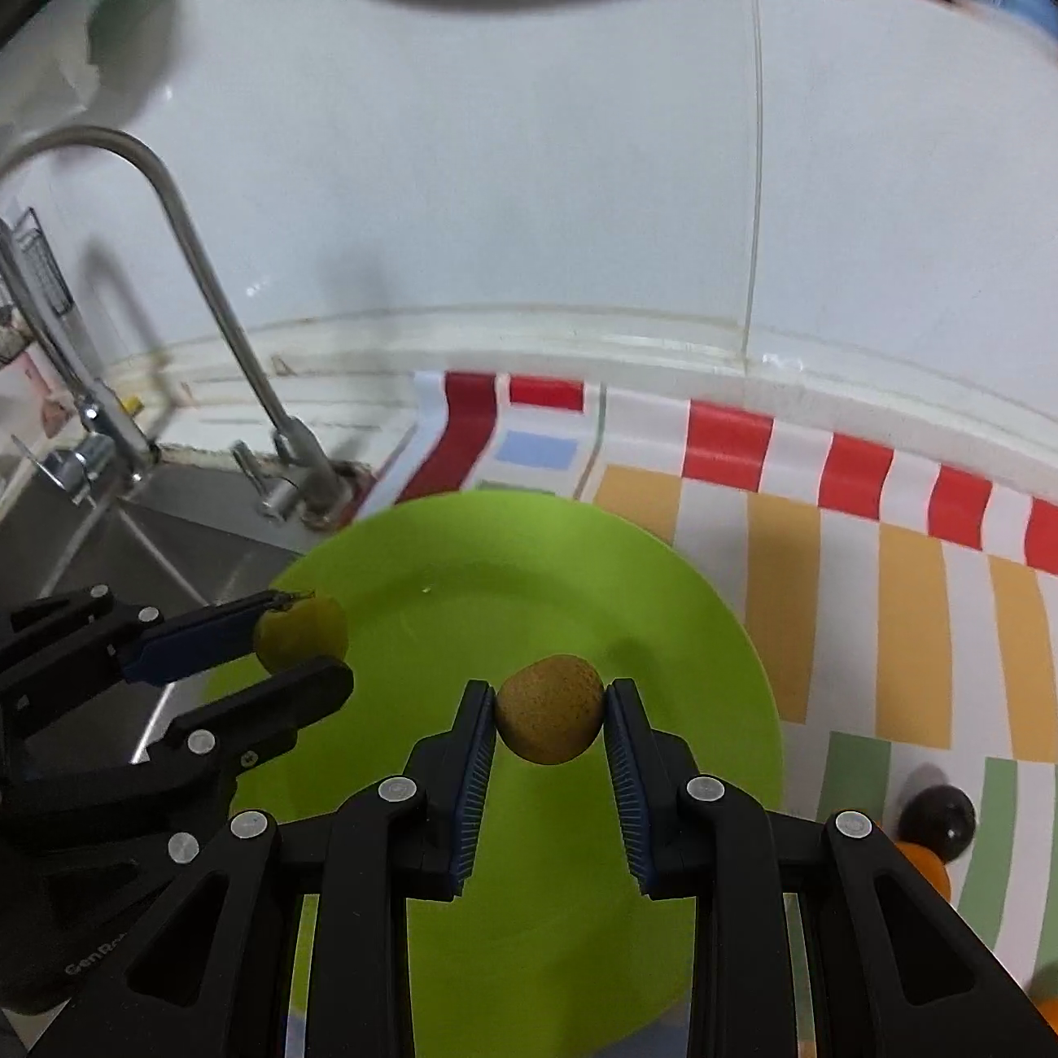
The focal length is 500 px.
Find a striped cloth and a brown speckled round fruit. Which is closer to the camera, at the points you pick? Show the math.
Striped cloth: pixel (910, 611), depth ≈ 17.8 cm
Brown speckled round fruit: pixel (552, 714), depth ≈ 11.0 cm
Comparison: 11.0 < 17.8
Answer: brown speckled round fruit
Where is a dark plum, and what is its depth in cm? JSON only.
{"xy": [940, 819], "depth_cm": 10.9}
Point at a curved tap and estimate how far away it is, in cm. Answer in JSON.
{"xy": [290, 481], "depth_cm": 24.0}
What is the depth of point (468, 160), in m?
0.18
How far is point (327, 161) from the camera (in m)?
0.18
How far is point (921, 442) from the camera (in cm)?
19.7
